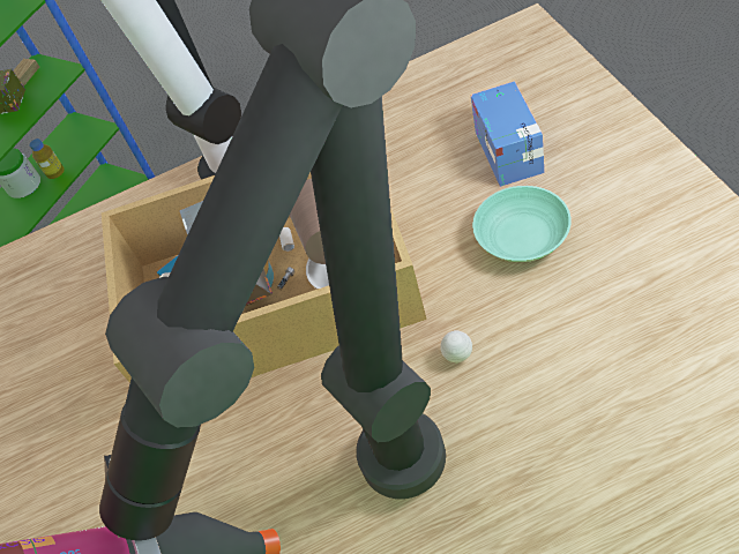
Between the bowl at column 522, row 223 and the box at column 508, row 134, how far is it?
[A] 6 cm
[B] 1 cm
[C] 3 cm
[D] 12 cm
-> D
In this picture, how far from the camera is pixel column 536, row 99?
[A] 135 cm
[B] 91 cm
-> A
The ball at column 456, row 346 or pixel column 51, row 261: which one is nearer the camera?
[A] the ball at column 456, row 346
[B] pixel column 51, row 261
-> A
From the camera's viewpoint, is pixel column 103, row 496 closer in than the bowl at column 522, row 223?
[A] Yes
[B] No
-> A
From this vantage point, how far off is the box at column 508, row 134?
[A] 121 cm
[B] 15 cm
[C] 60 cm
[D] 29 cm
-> A
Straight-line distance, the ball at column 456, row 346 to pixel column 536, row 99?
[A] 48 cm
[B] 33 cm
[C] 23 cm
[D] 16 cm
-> A
